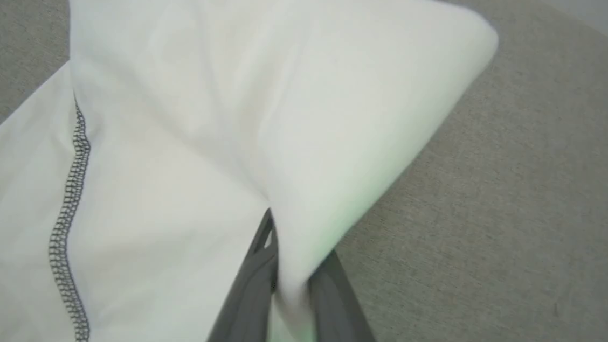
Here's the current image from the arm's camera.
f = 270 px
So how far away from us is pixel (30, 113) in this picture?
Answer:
5.4 in
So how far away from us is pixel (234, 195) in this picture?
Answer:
5.4 in
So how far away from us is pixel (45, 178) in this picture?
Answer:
5.2 in
